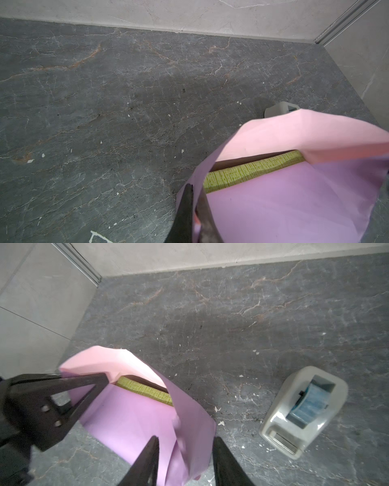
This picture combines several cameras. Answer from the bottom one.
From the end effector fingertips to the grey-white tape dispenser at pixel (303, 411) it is sixteen centimetres.
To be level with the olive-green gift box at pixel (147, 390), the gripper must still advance eight centimetres.
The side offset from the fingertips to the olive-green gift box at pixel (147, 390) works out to five centimetres to the left.
